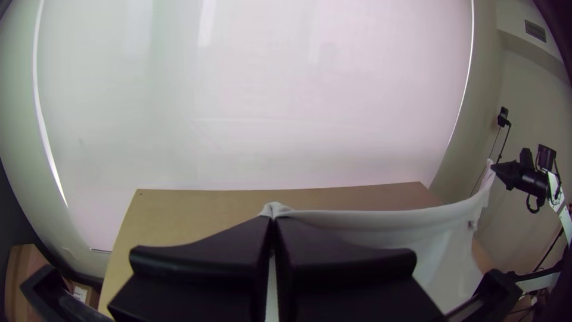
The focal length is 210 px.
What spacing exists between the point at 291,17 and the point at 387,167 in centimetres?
69.2

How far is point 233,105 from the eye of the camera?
0.52 m

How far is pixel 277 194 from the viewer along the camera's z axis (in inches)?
25.17

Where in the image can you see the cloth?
(370, 230)

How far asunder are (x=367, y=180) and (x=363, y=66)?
46.2 centimetres

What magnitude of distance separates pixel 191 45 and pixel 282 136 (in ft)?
1.18

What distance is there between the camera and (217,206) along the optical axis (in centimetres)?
55.5

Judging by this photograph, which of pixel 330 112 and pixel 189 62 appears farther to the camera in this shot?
pixel 330 112

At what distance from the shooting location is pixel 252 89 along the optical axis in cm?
50.9

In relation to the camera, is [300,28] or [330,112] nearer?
[300,28]

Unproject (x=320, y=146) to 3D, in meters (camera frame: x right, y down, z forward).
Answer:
(0.153, -0.053, 0.650)

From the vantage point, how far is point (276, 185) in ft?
2.24

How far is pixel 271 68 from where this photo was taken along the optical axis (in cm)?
49.3

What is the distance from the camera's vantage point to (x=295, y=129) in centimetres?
59.8

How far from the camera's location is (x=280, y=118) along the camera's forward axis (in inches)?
22.47

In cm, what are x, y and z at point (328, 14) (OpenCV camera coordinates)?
(15.0, -40.8, 44.0)

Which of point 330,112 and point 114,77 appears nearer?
point 114,77

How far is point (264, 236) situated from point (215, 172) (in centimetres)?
55.7
